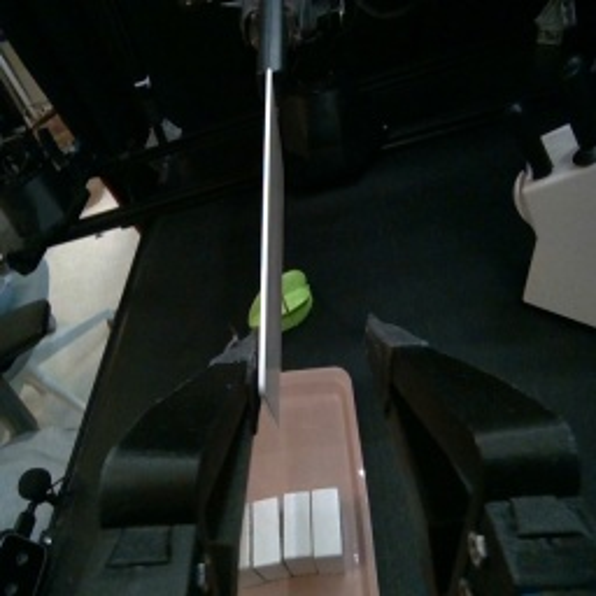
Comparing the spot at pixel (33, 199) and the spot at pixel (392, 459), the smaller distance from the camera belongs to the spot at pixel (392, 459).
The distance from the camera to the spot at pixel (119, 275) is 65.7 cm.
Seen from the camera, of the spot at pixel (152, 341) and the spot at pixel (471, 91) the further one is the spot at pixel (471, 91).
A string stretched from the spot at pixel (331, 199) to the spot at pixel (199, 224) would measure 21.7 cm.
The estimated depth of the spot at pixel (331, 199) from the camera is 55.3 cm.
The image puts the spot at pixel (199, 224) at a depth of 59.3 cm.
